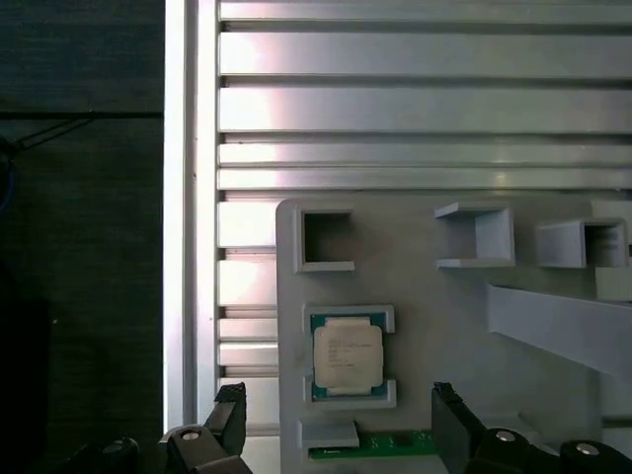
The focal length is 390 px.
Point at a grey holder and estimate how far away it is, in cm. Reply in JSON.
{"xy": [479, 226], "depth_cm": 26.0}
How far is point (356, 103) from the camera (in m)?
0.273
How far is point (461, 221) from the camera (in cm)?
26.5
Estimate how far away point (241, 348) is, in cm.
26.6
